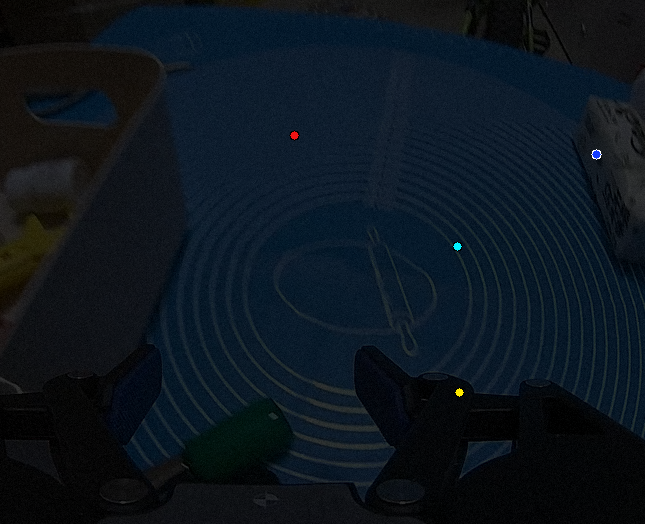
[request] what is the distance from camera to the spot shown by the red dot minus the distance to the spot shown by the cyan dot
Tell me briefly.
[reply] 57mm more distance.
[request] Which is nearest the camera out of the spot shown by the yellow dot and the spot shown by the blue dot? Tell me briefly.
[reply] The spot shown by the yellow dot is the nearer one.
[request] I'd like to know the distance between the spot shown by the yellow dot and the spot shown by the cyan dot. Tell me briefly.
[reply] Approximately 218mm.
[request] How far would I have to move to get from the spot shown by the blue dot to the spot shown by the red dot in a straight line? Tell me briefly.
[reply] They're about 243mm apart.
